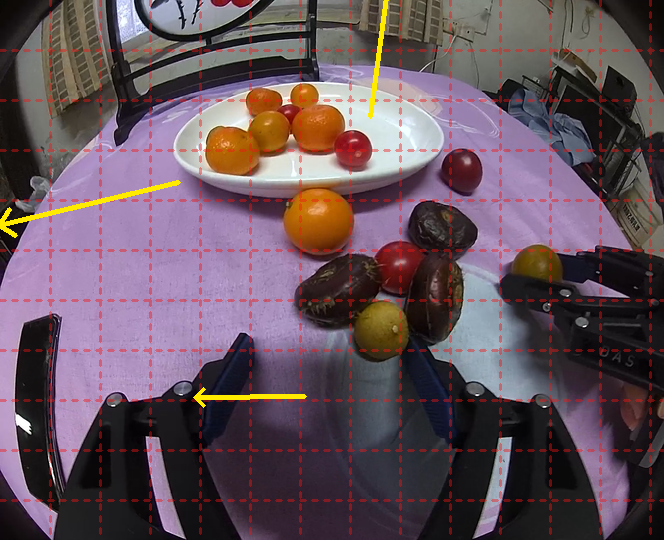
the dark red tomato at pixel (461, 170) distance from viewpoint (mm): 180
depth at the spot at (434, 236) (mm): 140
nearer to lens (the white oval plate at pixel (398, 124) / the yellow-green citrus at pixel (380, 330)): yellow-green citrus
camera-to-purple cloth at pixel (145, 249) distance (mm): 148
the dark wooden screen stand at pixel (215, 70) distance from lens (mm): 298
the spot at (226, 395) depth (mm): 80
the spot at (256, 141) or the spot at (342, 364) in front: spot at (342, 364)
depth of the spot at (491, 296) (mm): 139
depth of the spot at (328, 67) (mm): 412
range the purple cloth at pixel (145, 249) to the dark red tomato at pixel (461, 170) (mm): 253
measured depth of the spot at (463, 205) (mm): 188
